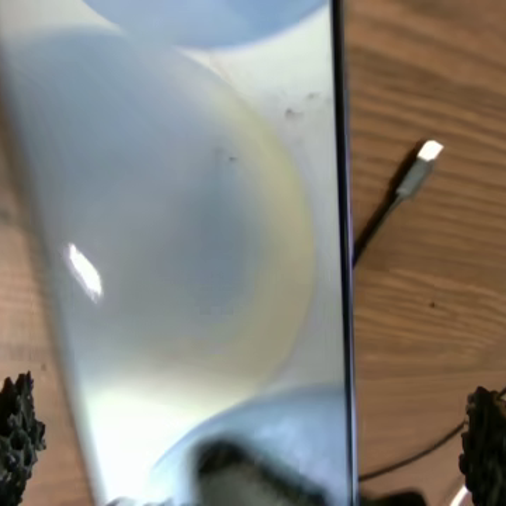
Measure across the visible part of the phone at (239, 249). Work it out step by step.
Physical size ≈ 14.2 cm
Opposite edges: (44, 255), (348, 247)
Apparent size = √((348 − 44)² + (255 − 247)²) = 304 px
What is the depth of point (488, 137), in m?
0.229
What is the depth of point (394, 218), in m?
0.237
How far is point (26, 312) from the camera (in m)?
0.184
